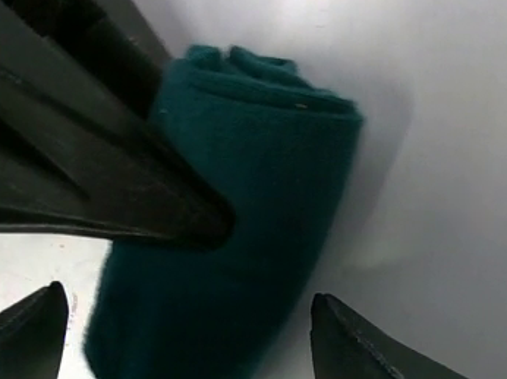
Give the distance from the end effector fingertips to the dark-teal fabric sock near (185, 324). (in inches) 0.3 inches
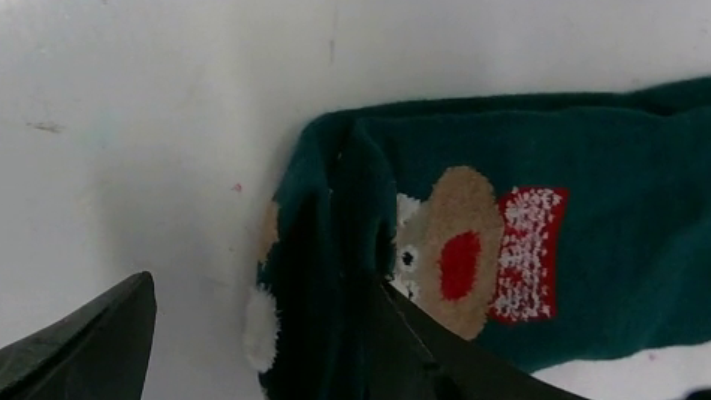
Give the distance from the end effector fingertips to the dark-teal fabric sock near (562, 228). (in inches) 3.6 inches
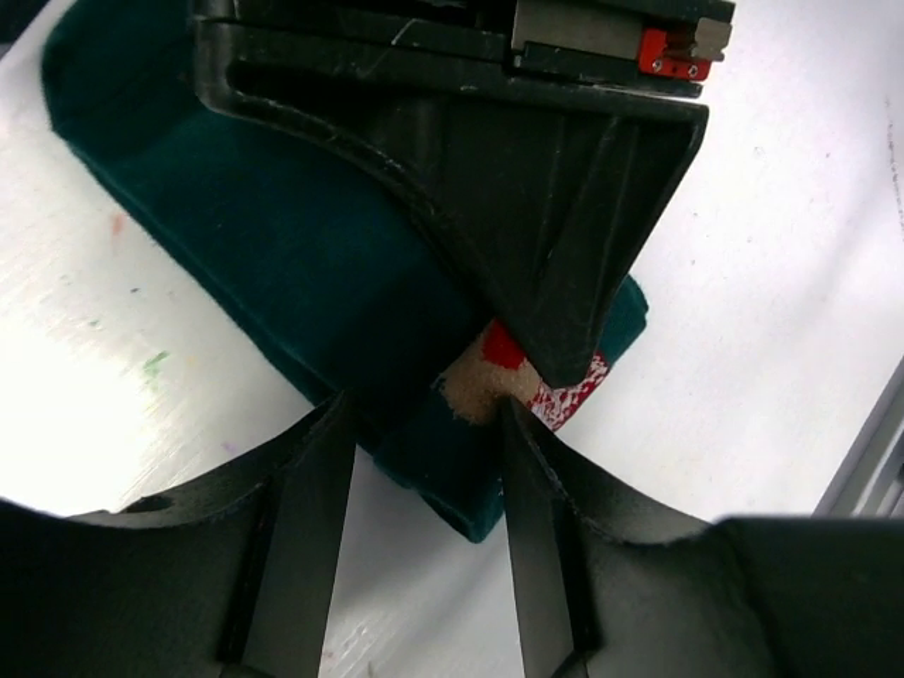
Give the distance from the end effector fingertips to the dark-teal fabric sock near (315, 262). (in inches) 2.1 inches
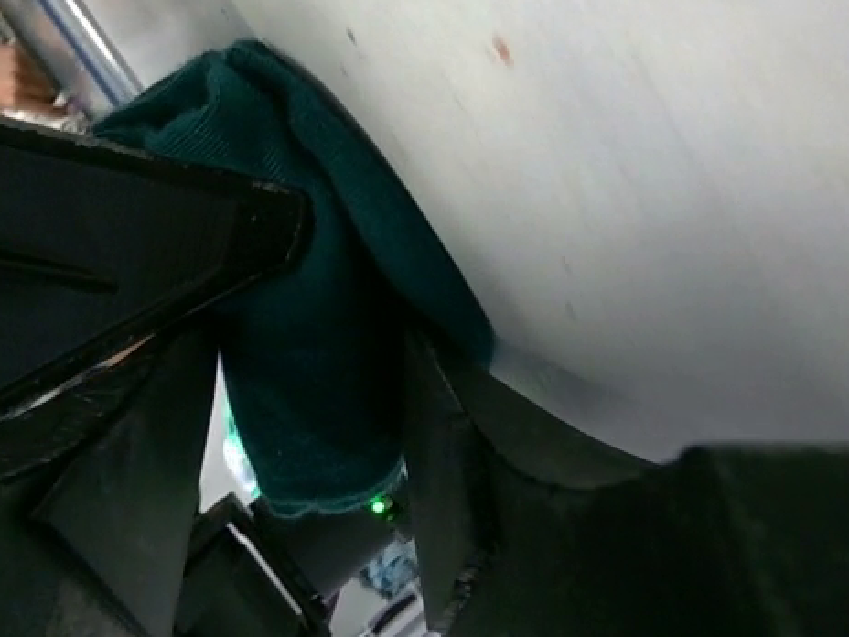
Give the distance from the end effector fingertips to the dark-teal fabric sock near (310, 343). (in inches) 0.6 inches
